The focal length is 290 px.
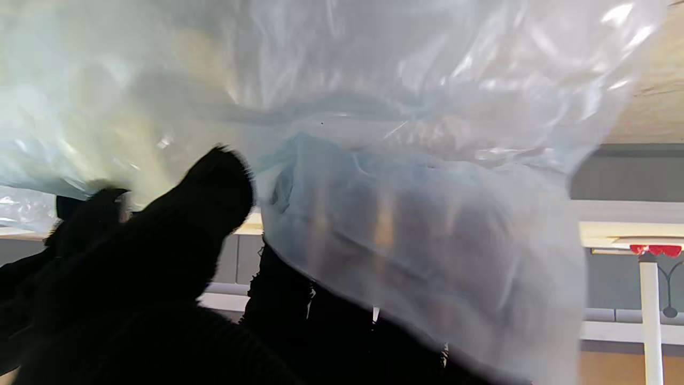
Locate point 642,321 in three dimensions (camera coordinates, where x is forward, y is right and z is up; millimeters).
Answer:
(390, 420, -163)

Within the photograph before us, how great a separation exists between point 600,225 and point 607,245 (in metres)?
0.029

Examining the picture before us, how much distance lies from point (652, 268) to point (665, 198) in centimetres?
9.9

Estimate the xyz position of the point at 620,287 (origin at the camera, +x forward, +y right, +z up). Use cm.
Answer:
(39.7, 39.4, -11.8)

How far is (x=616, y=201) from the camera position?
15.95 inches

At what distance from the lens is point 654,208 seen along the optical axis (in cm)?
39.6

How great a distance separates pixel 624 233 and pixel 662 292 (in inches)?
3.61

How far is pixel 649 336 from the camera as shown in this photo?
38.6 cm

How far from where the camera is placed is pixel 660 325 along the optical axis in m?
0.387

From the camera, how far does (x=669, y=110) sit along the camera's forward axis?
26.2cm

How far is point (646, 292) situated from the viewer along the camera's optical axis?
0.390 meters

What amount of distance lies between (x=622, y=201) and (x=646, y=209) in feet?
0.103

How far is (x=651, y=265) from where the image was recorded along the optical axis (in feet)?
1.287

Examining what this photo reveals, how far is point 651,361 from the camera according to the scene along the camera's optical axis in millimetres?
378

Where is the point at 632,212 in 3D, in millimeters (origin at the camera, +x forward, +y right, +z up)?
(400, 415, -15)

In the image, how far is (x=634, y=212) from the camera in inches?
15.74

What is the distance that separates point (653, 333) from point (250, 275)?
0.591m
